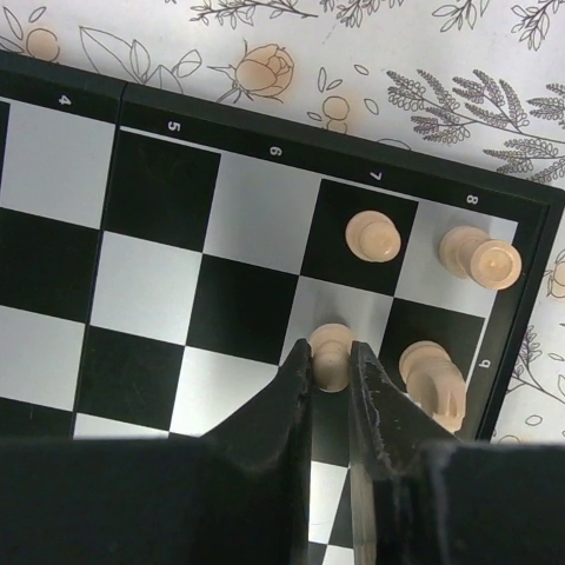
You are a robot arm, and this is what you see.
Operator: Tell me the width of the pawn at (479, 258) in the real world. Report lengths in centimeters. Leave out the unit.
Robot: 1.2
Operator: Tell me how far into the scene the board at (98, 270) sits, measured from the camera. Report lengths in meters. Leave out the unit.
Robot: 0.162
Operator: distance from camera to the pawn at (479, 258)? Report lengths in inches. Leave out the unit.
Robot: 5.3
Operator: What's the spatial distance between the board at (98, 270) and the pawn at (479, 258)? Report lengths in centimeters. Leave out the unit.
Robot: 11.7
